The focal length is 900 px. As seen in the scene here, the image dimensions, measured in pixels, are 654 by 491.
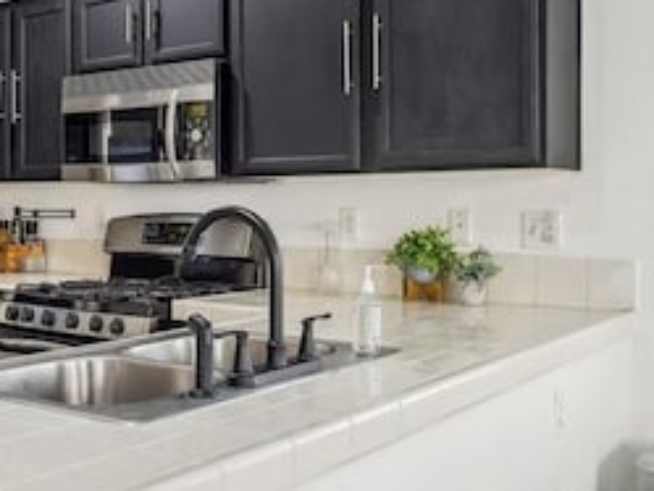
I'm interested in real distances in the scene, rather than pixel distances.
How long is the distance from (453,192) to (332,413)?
6.12ft

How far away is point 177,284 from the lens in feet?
11.4

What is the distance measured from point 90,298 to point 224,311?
610 mm

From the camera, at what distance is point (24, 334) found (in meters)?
3.23

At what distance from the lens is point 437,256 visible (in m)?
3.01

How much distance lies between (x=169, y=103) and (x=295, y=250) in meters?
0.73

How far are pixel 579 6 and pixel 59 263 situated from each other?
2.54m

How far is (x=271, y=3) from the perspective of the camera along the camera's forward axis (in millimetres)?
3109

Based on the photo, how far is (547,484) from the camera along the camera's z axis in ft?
7.54

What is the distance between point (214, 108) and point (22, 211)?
160 cm

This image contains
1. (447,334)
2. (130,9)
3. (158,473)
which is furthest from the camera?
(130,9)

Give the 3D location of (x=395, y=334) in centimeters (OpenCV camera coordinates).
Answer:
(16, 22, 230)

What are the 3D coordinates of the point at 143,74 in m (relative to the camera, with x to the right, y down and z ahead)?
(-0.71, -0.66, 3.38)

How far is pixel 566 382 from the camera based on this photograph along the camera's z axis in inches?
94.6

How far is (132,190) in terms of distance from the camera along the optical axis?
3.90 m

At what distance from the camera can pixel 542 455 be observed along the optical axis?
2.26 m

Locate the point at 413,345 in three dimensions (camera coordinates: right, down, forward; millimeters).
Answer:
(185, 224, 2107)

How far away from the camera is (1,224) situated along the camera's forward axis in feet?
14.4

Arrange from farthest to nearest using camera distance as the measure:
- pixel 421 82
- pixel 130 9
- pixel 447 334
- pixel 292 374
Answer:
pixel 130 9 → pixel 421 82 → pixel 447 334 → pixel 292 374

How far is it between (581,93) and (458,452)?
1.48 m

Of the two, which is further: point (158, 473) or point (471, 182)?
point (471, 182)
